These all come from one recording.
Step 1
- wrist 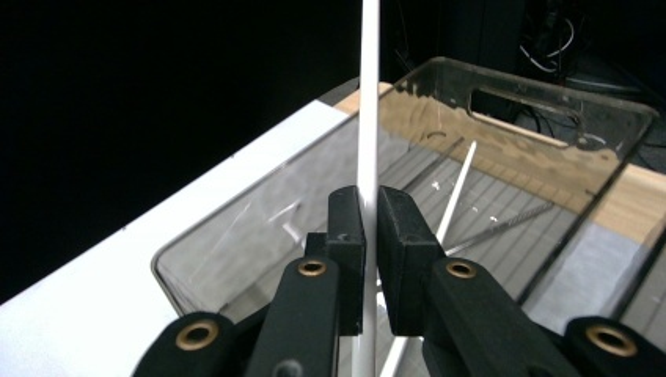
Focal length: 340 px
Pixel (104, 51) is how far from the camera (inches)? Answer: It's 15.9 inches away.
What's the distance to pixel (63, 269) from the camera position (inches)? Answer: Looks like 11.8 inches.
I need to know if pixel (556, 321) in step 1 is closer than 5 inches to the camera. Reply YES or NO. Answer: NO
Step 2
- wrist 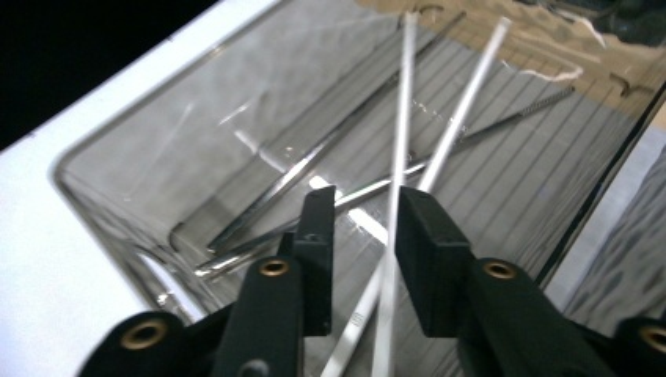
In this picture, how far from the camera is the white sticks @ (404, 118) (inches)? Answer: Estimated at 8.3 inches.
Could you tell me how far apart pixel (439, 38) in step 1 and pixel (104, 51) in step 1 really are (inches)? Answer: My estimate is 42.3 inches.
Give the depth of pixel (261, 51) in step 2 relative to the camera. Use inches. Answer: I'd estimate 6.8 inches.
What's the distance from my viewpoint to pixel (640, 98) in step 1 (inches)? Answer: Close to 46.6 inches.
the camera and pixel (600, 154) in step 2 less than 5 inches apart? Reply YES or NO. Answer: NO
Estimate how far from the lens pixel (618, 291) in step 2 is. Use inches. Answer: Roughly 6.0 inches from the viewpoint.
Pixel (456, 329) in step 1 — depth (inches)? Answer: Depth: 2.3 inches.
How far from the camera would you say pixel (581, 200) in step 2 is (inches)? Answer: 6.8 inches or so.
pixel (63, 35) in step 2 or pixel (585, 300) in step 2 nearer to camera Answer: Pixel (585, 300) in step 2 sits closer.
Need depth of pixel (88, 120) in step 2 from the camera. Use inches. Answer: That's 9.8 inches.
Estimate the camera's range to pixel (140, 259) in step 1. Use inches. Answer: Depth: 11.5 inches.
